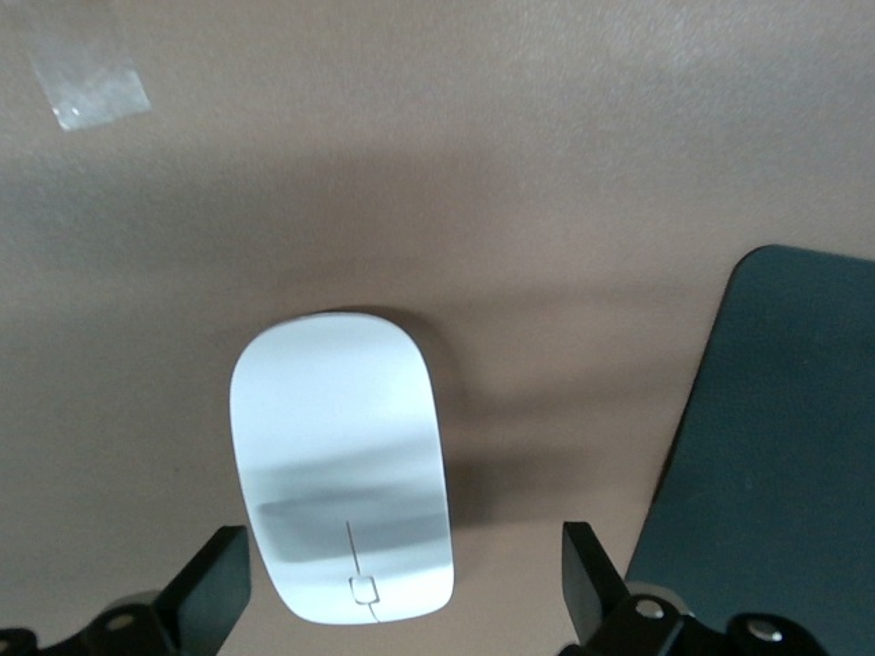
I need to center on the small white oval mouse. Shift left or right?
left
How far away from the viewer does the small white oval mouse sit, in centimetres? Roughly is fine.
about 15 centimeters
